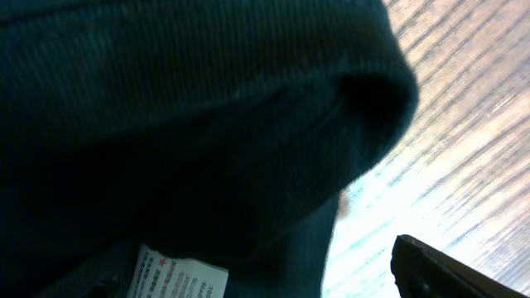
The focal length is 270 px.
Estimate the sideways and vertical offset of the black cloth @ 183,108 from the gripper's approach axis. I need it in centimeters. It's 2.6 cm left and 4.6 cm up in the gripper's frame.
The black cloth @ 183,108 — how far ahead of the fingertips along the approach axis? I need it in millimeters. That'd be 14 mm.
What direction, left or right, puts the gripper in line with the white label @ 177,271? Left, judging by the image.
